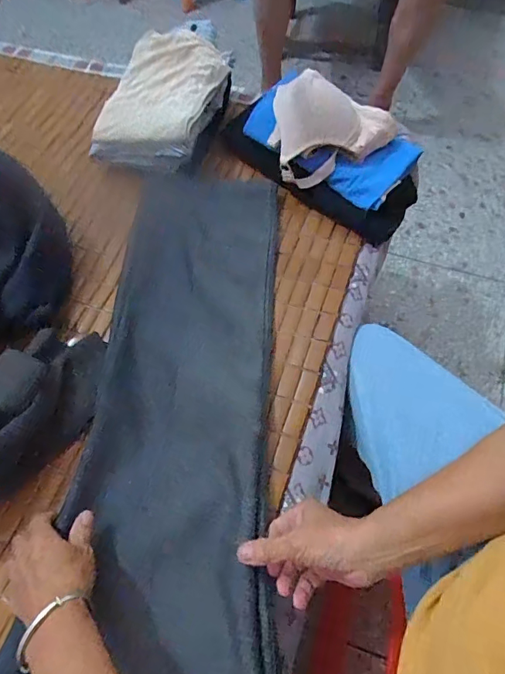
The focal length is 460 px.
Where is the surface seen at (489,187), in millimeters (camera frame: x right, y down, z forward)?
(674, -426, 1297)

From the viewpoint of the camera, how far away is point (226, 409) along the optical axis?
538 mm

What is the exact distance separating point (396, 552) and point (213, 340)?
1.038 ft

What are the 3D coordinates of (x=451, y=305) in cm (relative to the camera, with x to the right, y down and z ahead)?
(49.4, -7.9, 113.3)

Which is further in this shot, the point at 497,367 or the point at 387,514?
the point at 497,367

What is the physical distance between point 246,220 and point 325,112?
0.581 ft

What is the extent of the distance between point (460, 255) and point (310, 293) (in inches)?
30.52

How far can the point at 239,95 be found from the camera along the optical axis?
0.828 meters

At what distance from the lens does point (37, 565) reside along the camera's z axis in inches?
15.22

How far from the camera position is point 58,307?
0.601 metres

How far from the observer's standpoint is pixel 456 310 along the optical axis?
1122mm

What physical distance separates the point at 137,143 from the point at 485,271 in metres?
0.929

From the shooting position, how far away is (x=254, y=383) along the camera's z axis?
0.539m

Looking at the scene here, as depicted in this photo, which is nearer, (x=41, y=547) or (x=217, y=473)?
(x=41, y=547)

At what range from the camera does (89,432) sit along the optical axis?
515mm

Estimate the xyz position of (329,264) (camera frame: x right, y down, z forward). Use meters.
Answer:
(0.106, -0.100, 0.627)

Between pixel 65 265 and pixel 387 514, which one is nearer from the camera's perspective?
pixel 387 514

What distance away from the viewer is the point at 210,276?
0.635m

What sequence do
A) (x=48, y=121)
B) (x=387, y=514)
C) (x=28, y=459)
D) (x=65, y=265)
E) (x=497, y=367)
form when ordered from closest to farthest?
1. (x=387, y=514)
2. (x=28, y=459)
3. (x=65, y=265)
4. (x=48, y=121)
5. (x=497, y=367)

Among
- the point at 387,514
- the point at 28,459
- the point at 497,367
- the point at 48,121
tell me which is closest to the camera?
the point at 387,514

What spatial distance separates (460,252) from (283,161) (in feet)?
2.474

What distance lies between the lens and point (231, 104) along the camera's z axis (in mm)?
788

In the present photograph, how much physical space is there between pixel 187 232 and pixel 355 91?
1.536 meters
